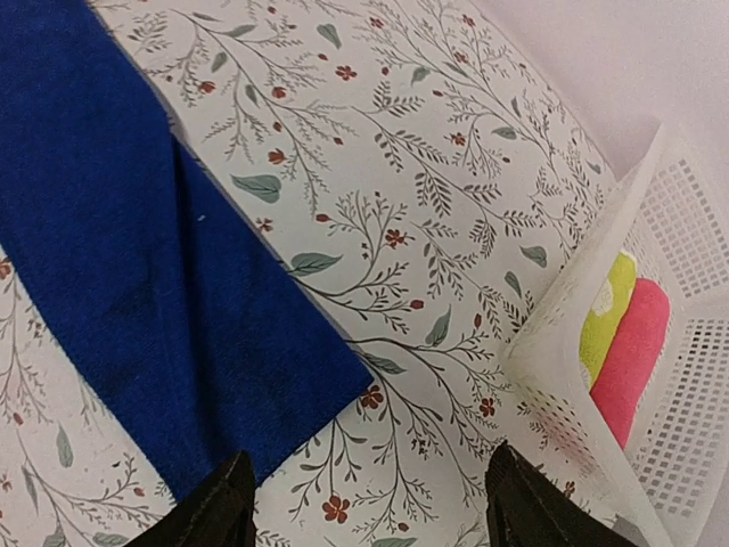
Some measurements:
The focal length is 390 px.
With the white basket at column 662, row 213 and the cloth at column 196, row 339 compared, the object at the greater distance from the fingertips is the white basket.
In the frame, the pink roll relative to the cloth at column 196, row 339 is on the right.
Sliding the white basket at column 662, row 213 over to the pink roll would move it in the image in this vertical direction: down.
the depth move for the pink roll to reach the white basket at column 662, row 213, relative to the camera, is farther
